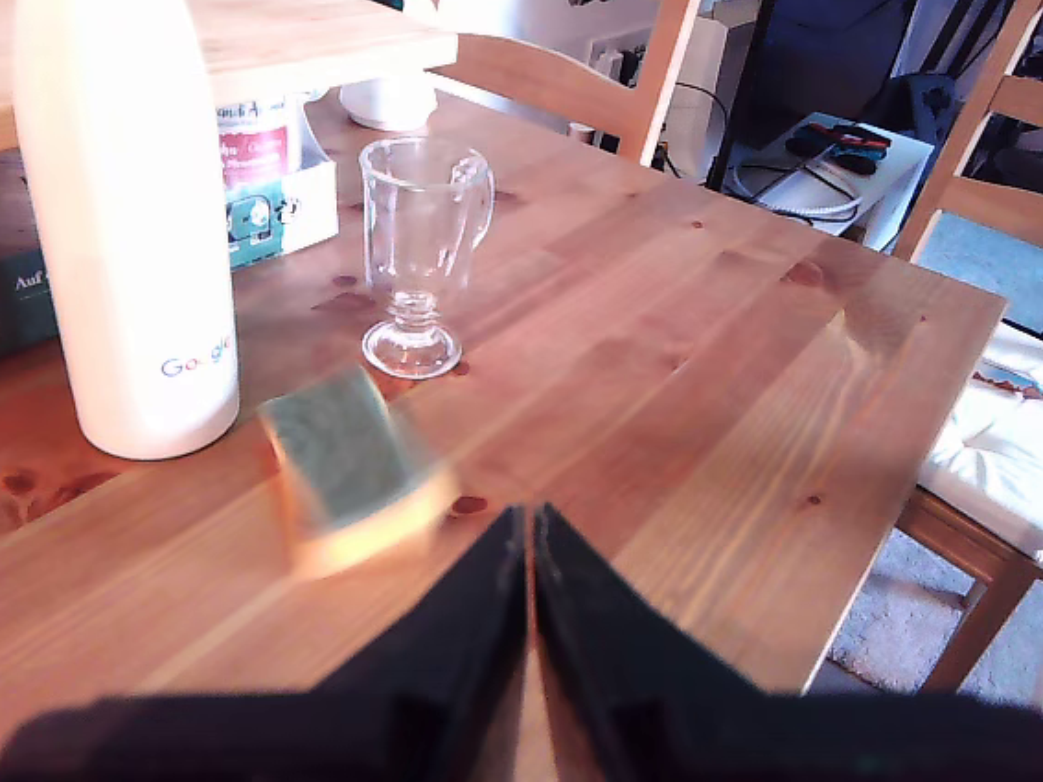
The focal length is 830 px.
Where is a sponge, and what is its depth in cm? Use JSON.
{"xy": [346, 451], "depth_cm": 36.4}
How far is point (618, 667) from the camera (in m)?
0.084
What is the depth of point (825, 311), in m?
0.580
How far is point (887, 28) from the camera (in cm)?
194.1
